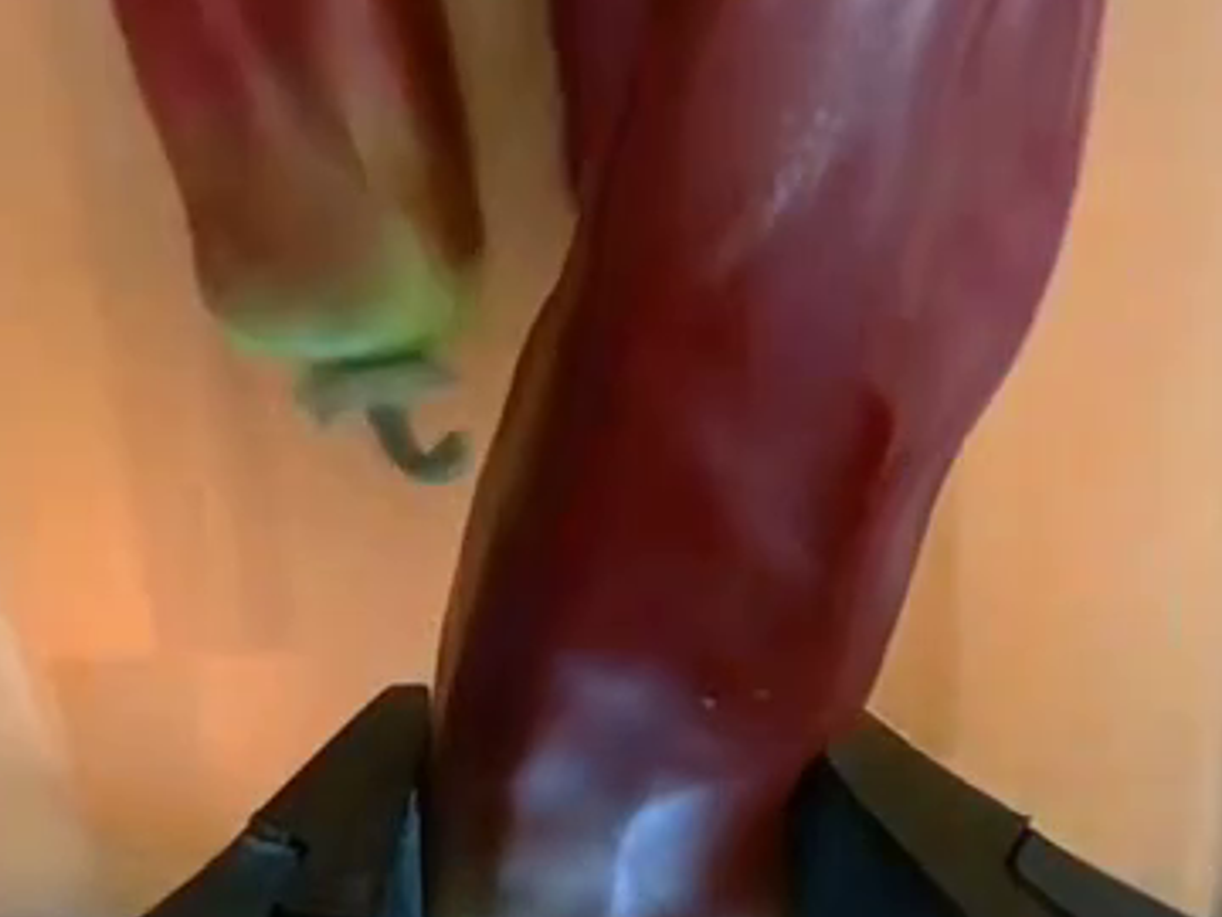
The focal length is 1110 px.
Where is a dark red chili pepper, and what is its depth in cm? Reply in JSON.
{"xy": [293, 56], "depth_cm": 13.7}
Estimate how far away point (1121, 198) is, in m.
0.162
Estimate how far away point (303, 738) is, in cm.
21.1
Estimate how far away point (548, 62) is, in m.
0.144
